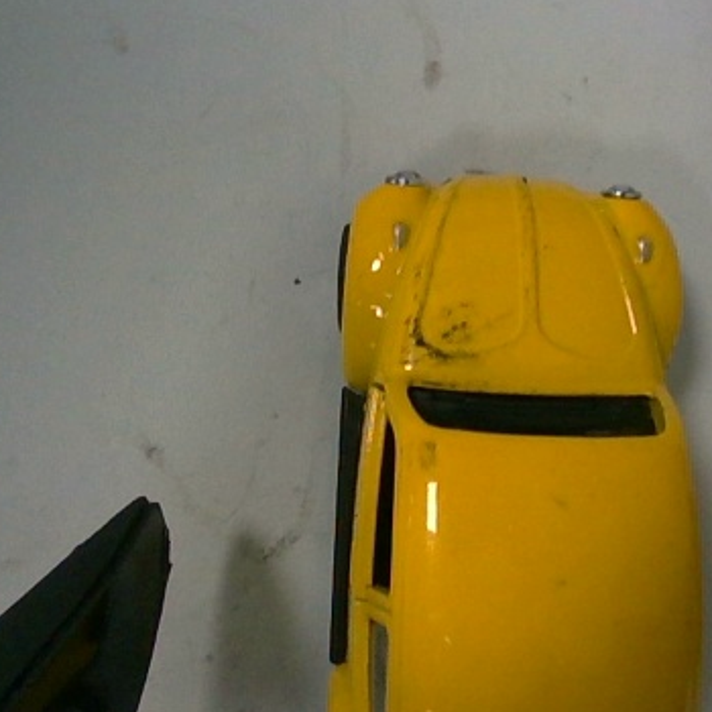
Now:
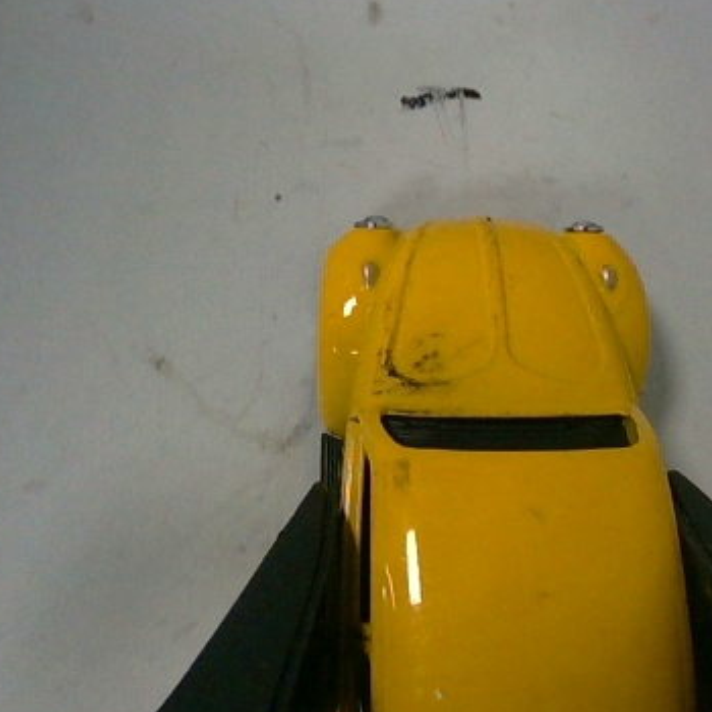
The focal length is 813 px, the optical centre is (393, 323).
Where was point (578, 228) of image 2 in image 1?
moved
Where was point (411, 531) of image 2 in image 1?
moved
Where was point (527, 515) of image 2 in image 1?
moved
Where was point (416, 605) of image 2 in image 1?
moved
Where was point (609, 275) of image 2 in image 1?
moved
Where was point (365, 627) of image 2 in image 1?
on the gripper
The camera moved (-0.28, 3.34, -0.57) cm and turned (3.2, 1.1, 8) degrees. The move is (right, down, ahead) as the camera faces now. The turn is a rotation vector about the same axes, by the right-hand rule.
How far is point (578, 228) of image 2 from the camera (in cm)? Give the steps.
Same point in image 1: it moved, so can't triangulate
Estimated depth: about 12.0 cm
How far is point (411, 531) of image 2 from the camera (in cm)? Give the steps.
Same point in image 1: it moved, so can't triangulate
Estimated depth: about 8.2 cm
